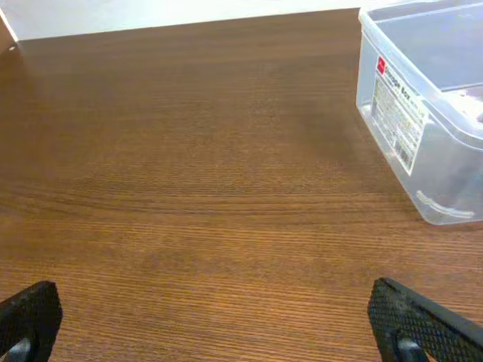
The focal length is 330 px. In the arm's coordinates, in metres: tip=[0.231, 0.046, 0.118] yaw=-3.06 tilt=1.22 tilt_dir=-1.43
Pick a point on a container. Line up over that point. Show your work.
Container: pixel (450, 49)
Spot straight below the gripper: below the image
Error right in the image ~ 0.213 m
Error up in the image ~ 0.264 m
Image right, in the arm's axes = (cos(yaw), sin(yaw)) = (cos(-3.06), sin(-3.06)) = (-0.997, -0.082)
Image up, in the arm's axes = (-sin(yaw), cos(yaw)) = (0.082, -0.997)
Move = error right * image right + error up * image up = 0.213 * (-0.997, -0.082) + 0.264 * (0.082, -0.997) = (-0.191, -0.281) m
Goal = tip + move = (0.231, 0.046) + (-0.191, -0.281) = (0.040, -0.235) m
Length of the move = sqrt((-0.191)**2 + (-0.281)**2) = 0.340 m
Already lined up (within 0.02 m)? 0.340 >= 0.02, so no
